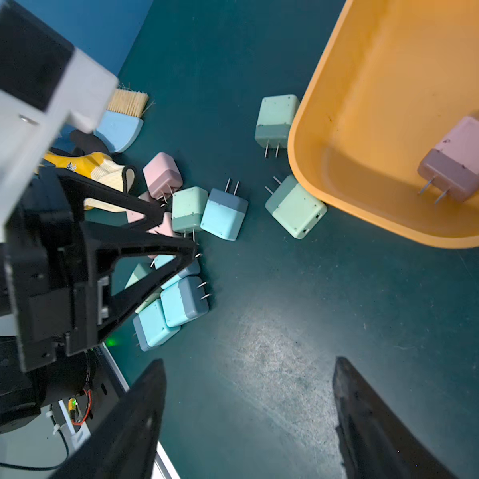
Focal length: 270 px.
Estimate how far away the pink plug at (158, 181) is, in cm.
34.8
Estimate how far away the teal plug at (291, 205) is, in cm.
26.0
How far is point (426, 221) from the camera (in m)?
0.223
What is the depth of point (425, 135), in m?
0.235
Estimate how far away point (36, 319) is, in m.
0.120
